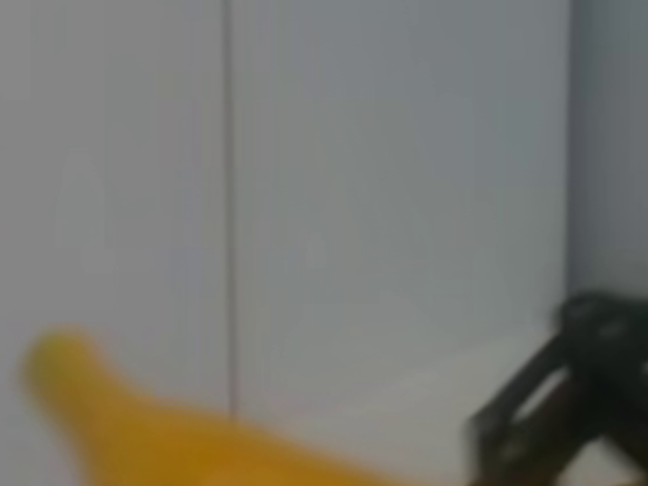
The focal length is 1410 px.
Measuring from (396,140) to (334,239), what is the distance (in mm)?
80

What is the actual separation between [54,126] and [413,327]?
1.046ft

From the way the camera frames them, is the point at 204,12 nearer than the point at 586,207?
Yes

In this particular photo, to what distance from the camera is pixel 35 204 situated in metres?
0.597

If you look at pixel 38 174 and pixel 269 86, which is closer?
pixel 38 174

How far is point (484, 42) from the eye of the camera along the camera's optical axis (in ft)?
2.896

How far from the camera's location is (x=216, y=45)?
68.0 centimetres

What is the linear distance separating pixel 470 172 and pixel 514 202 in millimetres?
64

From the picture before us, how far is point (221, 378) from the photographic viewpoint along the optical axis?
0.708 meters

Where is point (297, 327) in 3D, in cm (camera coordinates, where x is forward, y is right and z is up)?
(75.5, -1.4, -4.5)

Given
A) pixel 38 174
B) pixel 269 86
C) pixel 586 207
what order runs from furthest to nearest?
pixel 586 207, pixel 269 86, pixel 38 174

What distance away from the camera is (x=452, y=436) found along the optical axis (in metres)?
0.731

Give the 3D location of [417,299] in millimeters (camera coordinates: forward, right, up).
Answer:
(850, 56, -34)

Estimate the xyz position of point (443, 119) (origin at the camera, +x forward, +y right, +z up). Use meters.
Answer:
(0.854, 0.072, 0.075)

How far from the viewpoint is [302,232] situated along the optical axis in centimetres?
75.1

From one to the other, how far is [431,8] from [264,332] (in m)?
0.229

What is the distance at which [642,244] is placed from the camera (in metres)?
0.985

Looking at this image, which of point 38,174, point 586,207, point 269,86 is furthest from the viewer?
point 586,207

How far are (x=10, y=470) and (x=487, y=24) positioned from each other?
0.435 m

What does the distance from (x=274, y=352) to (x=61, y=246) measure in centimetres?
16.6

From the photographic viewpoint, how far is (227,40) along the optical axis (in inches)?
27.05

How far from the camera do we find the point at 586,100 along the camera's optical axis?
99.3 centimetres
